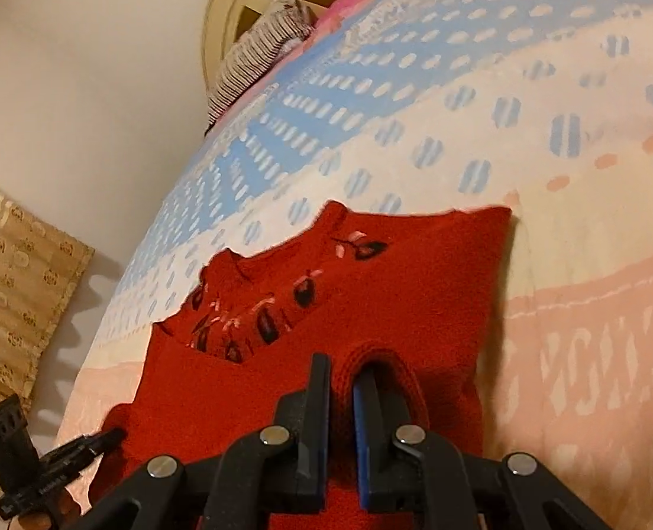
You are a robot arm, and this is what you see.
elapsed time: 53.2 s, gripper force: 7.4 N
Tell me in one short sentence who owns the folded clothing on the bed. The photo can't show who owns it.
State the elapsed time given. 53.2 s
What distance separates the surface at 433,258 from the camera, in inches? 6.8 in
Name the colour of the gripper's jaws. Mostly black
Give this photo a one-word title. Laundry
How much distance separates the camera from the bed cover at 627,158, in inches? 5.3 in
What's the depth of the surface at 485,444 in this frame, in inches? 5.0 in
